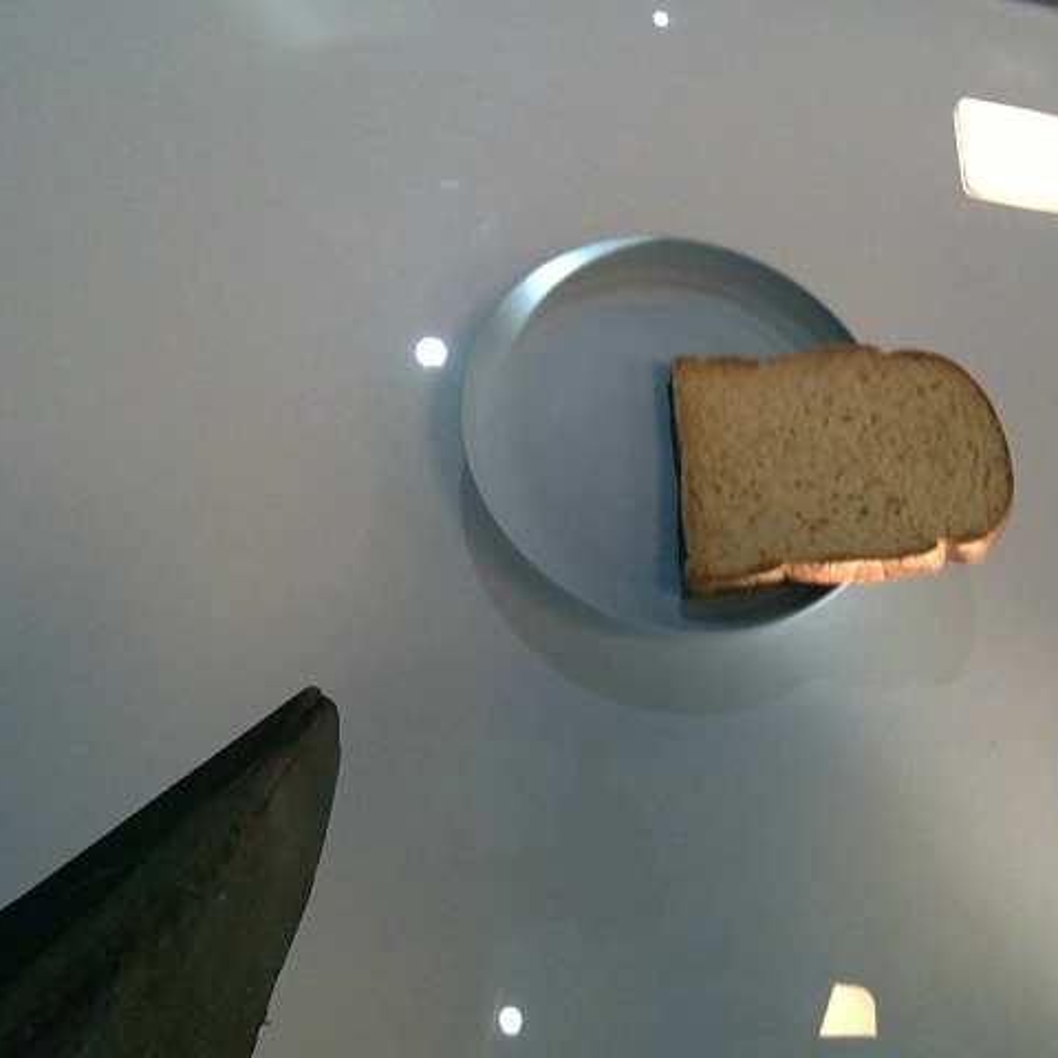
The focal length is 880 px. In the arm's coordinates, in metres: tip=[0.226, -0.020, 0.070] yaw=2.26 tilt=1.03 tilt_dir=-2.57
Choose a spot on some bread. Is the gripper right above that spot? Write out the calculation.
Bread: pixel (838, 463)
Going straight down, the gripper lands at: (500, 919)
Gap right in the picture ≈ 0.128 m
Gap up in the picture ≈ 0.180 m
Picture right, in the arm's axes = (cos(yaw), sin(yaw)) = (cos(2.26), sin(2.26)) = (-0.636, 0.772)
Picture up, in the arm's axes = (-sin(yaw), cos(yaw)) = (-0.772, -0.636)
Move = gap right × picture right + gap up × picture up = 0.128 × (-0.636, 0.772) + 0.180 × (-0.772, -0.636) = (-0.220, -0.016) m
New position = tip + move = (0.226, -0.020) + (-0.220, -0.016) = (0.006, -0.036) m
Distance to move = √((-0.220)² + (-0.016)²) = 0.221 m
Lined up (within 0.02 m)? 0.221 ≥ 0.02, so no
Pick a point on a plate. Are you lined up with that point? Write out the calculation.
Plate: pixel (563, 422)
Going straight down, the gripper lands at: (500, 919)
Gap right in the picture ≈ 0.013 m
Gap up in the picture ≈ 0.207 m
Picture right, in the arm's axes = (cos(yaw), sin(yaw)) = (cos(2.26), sin(2.26)) = (-0.636, 0.772)
Picture up, in the arm's axes = (-sin(yaw), cos(yaw)) = (-0.772, -0.636)
Move = gap right × picture right + gap up × picture up = 0.013 × (-0.636, 0.772) + 0.207 × (-0.772, -0.636) = (-0.168, -0.122) m
New position = tip + move = (0.226, -0.020) + (-0.168, -0.122) = (0.058, -0.142) m
Distance to move = √((-0.168)² + (-0.122)²) = 0.208 m
Lined up (within 0.02 m)? 0.208 ≥ 0.02, so no
